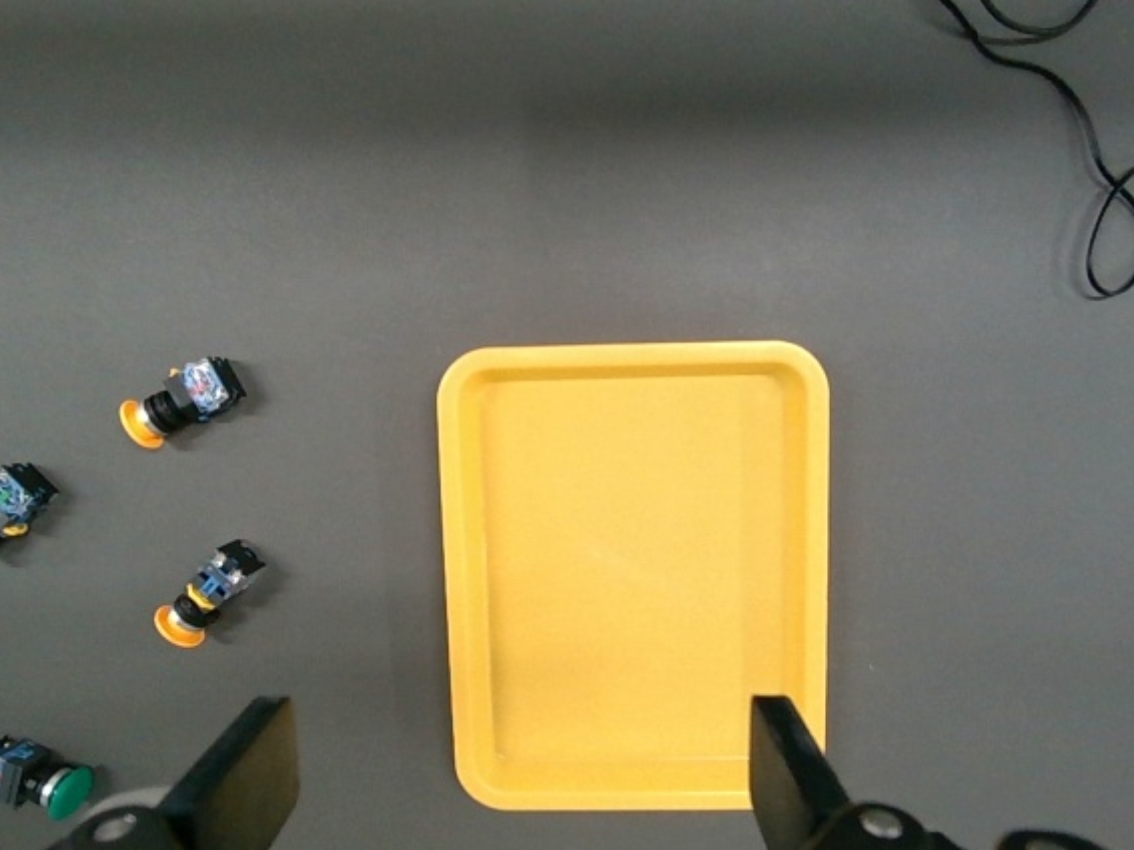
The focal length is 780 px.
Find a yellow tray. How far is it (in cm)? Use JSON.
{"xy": [634, 570], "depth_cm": 57.1}
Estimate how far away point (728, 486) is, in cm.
56.1
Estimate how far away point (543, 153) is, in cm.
54.4
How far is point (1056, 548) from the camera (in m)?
0.556
